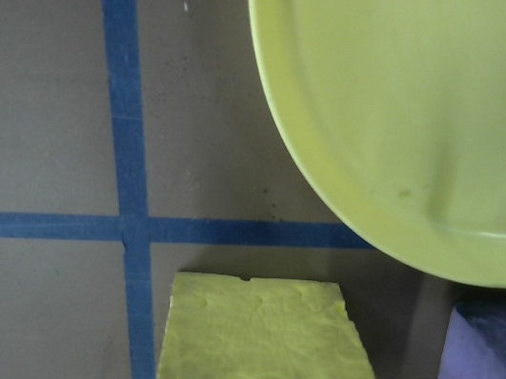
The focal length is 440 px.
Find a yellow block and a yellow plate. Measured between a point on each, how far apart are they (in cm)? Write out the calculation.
Yellow block: at (263, 372), depth ~ 12.0 cm
Yellow plate: at (415, 124), depth ~ 14.0 cm
Difference across the image ~ 8.8 cm
Depth difference = 14.0 - 12.0 = 2.0 cm
Straight-line distance = sqrt(difference across the image**2 + depth difference**2) = sqrt(8.8**2 + 2.0**2) = 9.0 cm
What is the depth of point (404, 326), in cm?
17.8
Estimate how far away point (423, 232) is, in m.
0.15
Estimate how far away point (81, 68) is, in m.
0.14
